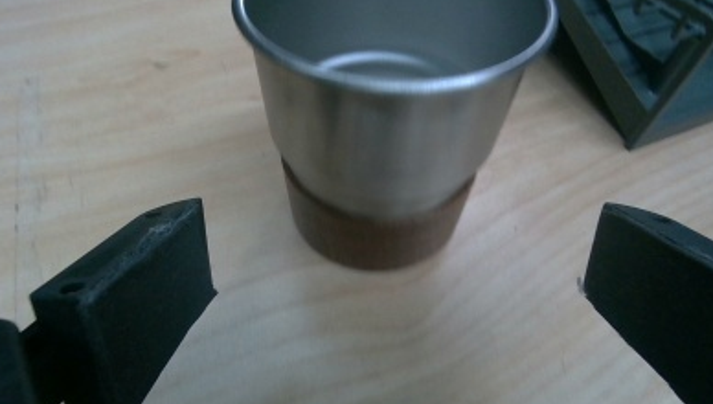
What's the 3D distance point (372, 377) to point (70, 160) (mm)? distance from point (372, 377) to point (70, 160) is roughly 159 millimeters
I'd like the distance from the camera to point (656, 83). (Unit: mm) Point (656, 83) lies at roughly 178 millimeters from the camera.
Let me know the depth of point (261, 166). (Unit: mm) The depth of point (261, 166) is 176 millimeters.
